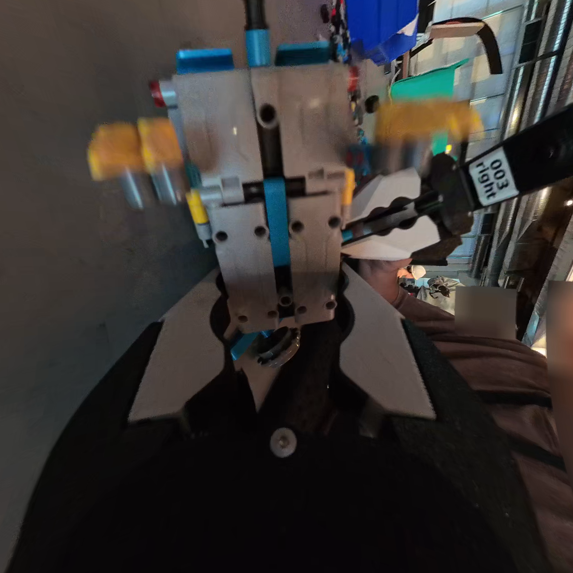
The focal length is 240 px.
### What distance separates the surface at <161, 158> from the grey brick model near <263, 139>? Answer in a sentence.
The surface at <161, 158> and the grey brick model near <263, 139> sit about 3.4 cm from each other.

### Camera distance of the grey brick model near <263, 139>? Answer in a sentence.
The range from the camera to the grey brick model near <263, 139> is 8.2 cm.

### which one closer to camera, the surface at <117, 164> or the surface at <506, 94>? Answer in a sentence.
In the comparison between the surface at <117, 164> and the surface at <506, 94>, the closer to the camera is the surface at <117, 164>.

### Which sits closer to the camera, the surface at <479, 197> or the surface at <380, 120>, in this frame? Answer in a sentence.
Comparing the surface at <479, 197> and the surface at <380, 120>, the smaller distance from the camera belongs to the surface at <380, 120>.

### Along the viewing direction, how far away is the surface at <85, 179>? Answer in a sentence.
The image puts the surface at <85, 179> at a depth of 8.7 cm.

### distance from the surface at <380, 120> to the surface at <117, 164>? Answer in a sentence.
The direct distance between the surface at <380, 120> and the surface at <117, 164> works out to 8.3 cm.

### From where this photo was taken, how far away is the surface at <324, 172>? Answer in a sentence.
The surface at <324, 172> appears at a camera distance of 8.7 cm.

